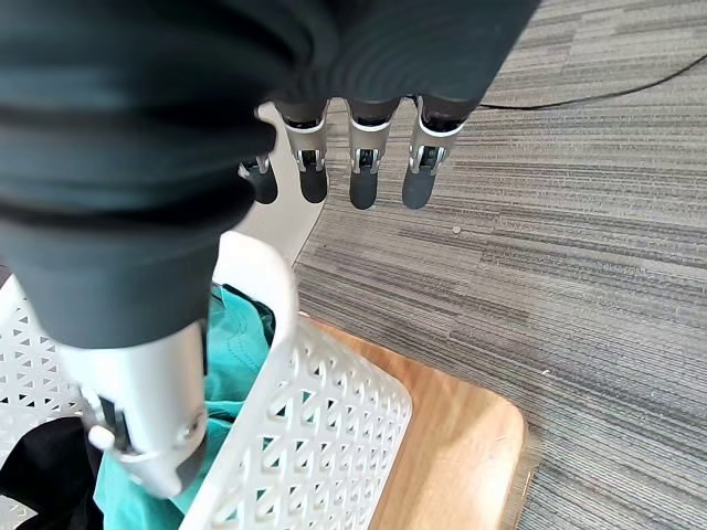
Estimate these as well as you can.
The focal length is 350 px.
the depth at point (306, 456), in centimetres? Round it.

From where the picture was taken, point (306, 456) is about 15 cm away.

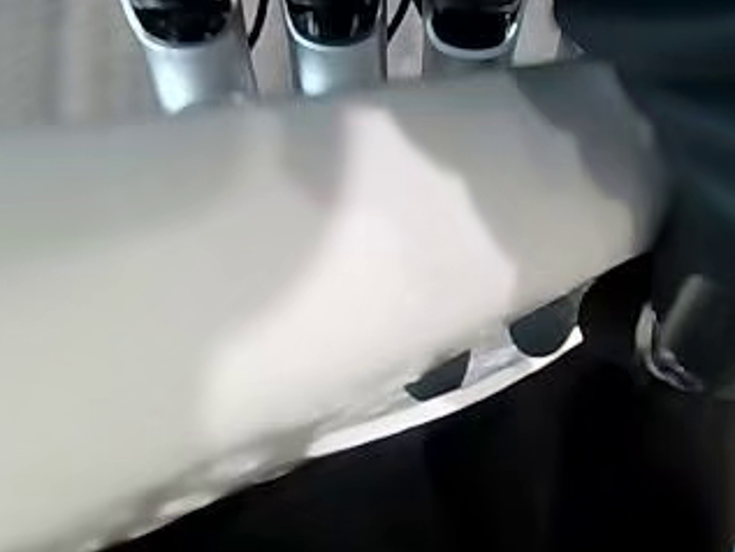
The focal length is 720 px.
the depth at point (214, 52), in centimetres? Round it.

From where the picture was taken, point (214, 52) is about 12 cm away.

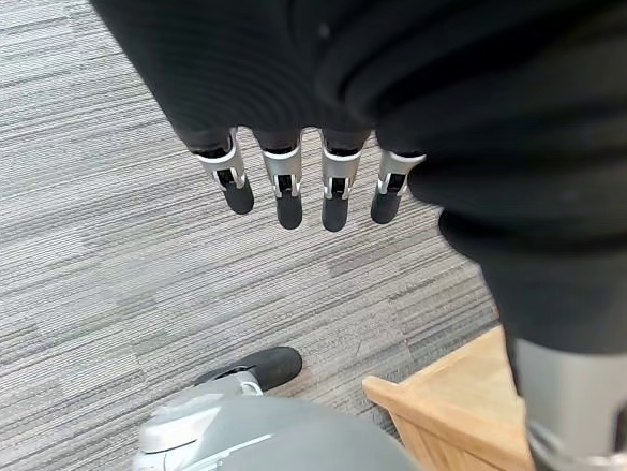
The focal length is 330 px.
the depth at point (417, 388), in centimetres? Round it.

From where the picture was taken, point (417, 388) is about 49 cm away.

